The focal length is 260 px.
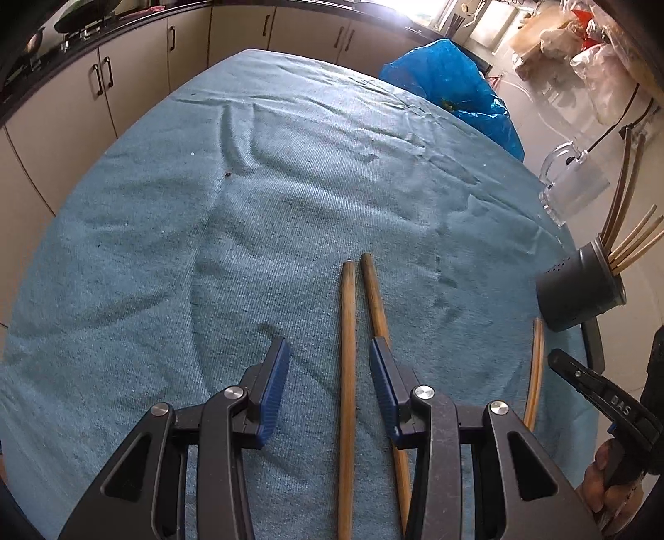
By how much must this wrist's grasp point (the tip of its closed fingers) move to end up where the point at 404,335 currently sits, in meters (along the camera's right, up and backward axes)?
(0.046, -0.001, -0.021)

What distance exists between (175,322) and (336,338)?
0.293ft

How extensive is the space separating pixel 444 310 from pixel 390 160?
15.0cm

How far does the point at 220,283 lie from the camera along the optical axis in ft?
0.437

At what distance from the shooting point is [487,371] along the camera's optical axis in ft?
0.519

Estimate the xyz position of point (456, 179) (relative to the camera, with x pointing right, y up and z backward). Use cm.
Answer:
(14.4, 11.2, -25.0)

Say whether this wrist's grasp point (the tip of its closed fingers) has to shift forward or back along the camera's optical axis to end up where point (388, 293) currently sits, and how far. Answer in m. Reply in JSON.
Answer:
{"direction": "forward", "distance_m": 0.031}

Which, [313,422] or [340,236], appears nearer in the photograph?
[313,422]

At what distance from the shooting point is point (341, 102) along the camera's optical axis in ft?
0.841

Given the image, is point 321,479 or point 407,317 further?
point 407,317

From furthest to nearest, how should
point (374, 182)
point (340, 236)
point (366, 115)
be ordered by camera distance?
point (366, 115) > point (374, 182) > point (340, 236)

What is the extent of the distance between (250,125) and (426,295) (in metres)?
0.208

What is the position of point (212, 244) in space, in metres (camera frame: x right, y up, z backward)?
(-0.070, 0.020, -0.141)

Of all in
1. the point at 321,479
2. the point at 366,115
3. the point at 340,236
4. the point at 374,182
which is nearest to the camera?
the point at 321,479

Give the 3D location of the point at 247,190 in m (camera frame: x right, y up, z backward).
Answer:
(-0.057, 0.060, -0.164)

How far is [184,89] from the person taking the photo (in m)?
0.202

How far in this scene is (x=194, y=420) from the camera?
0.063m

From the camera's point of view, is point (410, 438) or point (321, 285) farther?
point (321, 285)

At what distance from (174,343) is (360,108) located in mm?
308

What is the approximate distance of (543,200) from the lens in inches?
13.46

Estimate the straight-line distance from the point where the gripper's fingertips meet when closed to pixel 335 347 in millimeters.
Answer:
8

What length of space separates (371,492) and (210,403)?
0.355 ft

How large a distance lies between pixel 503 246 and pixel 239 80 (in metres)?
0.366

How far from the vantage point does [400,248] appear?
0.179 meters

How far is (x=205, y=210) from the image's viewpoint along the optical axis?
14.8 centimetres

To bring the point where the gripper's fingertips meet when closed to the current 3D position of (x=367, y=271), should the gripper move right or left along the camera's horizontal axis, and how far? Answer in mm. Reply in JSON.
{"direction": "right", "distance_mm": 24}

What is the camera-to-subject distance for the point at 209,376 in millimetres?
112
